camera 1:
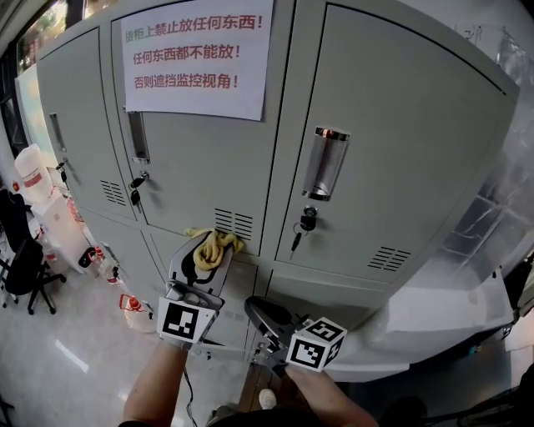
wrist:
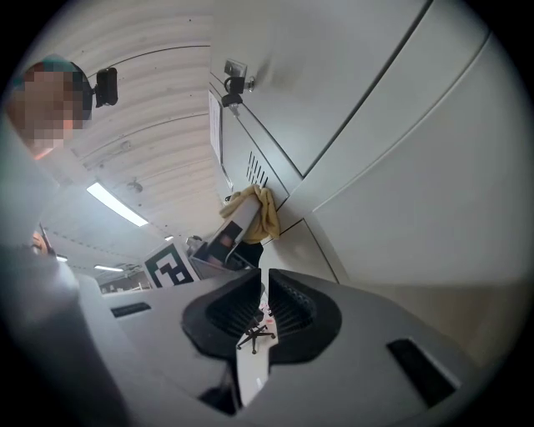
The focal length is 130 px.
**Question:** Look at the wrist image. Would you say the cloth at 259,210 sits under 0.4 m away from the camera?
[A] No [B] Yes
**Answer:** B

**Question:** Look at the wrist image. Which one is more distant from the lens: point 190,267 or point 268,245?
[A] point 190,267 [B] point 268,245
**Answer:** B

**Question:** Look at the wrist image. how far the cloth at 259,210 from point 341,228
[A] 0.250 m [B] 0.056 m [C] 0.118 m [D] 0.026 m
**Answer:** C

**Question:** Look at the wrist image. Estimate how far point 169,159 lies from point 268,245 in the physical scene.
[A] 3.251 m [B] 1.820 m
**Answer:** B

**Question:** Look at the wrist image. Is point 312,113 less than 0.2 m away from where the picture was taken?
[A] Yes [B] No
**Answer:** A

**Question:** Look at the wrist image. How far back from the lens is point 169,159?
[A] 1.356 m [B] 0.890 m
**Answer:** A

